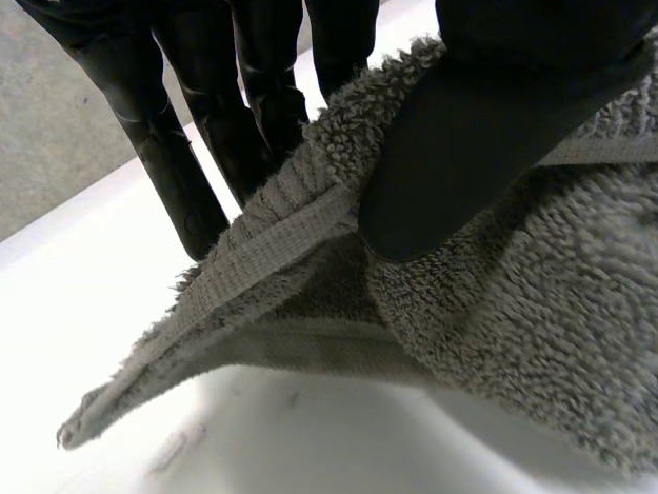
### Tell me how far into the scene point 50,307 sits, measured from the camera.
Roughly 33.0 cm

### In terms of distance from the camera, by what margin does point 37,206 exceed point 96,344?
Roughly 33.7 cm

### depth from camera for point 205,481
Roughly 15.2 cm

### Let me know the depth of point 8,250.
Roughly 52.7 cm

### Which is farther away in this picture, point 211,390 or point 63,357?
Point 63,357

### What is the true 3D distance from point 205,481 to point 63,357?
Roughly 16.8 cm

